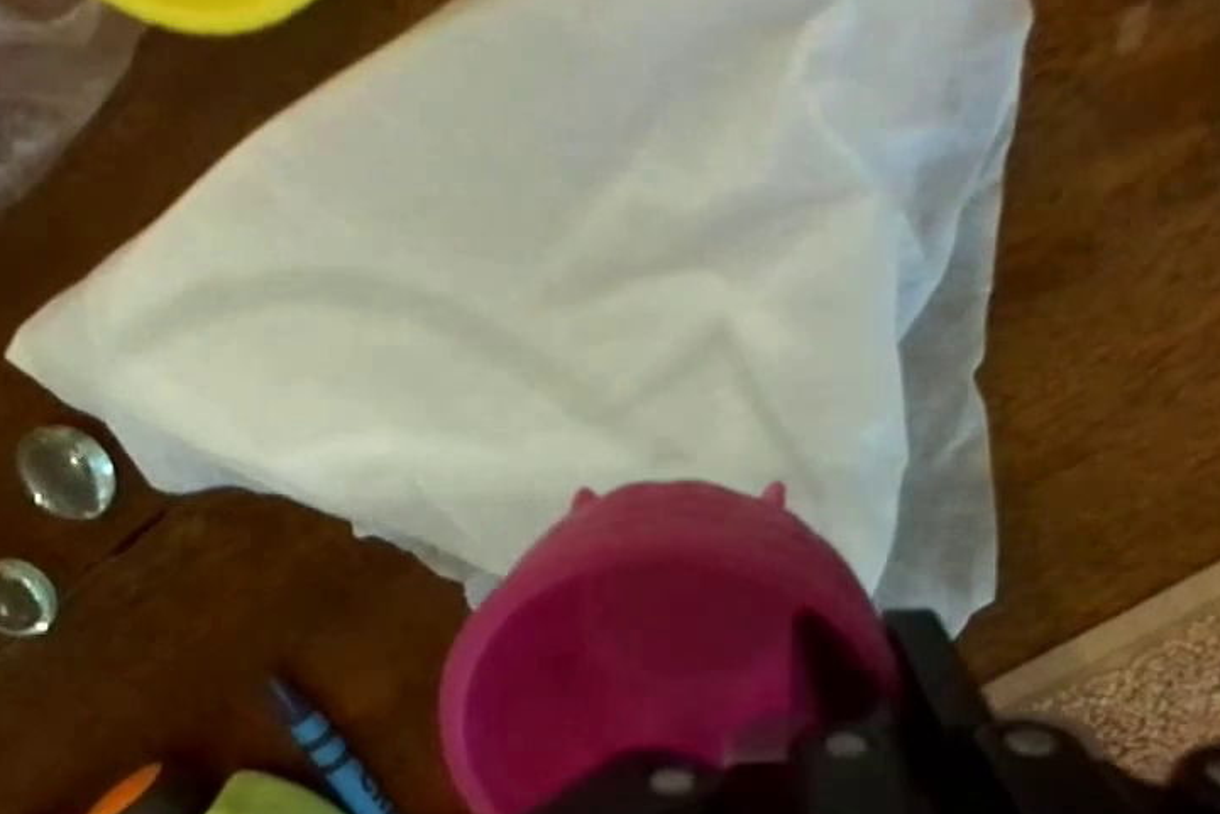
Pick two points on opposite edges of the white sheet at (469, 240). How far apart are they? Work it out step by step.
Actual size: about 15.1 cm
Opposite edges: (154, 221), (992, 274)
Size in the image = sqrt((992 - 154)^2 + (274 - 221)^2) = 840 px
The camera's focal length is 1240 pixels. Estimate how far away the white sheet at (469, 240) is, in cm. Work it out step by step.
Depth = focal length * actual size / size in the image = 1240 * 15.1 / 840 = 22.3 cm
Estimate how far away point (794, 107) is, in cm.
19.8
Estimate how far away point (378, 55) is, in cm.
21.3
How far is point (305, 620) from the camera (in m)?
0.274
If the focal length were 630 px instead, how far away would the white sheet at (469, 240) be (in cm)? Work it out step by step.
Depth = focal length * actual size / size in the image = 630 * 15.1 / 840 = 11.3 cm
